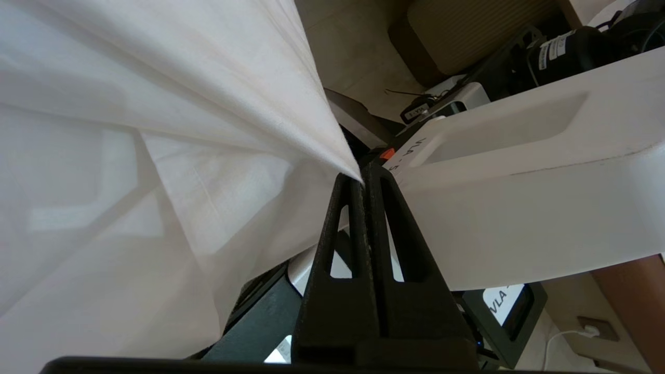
(1) The surface at 581,45 or the surface at 459,59: which one is farther away from the camera?
(A) the surface at 459,59 (B) the surface at 581,45
Solution: (A)
(2) How much distance separates the camera from the surface at 497,62?
(A) 49.1 cm (B) 69.6 cm
Solution: (A)
(3) please estimate depth for the surface at 566,59
(A) 23.2 cm (B) 46.7 cm
Solution: (B)
(4) How far off is the surface at 504,115 from whoever took this picture?
(A) 63.5 cm (B) 29.7 cm (C) 290.9 cm (D) 135.9 cm
Solution: (B)
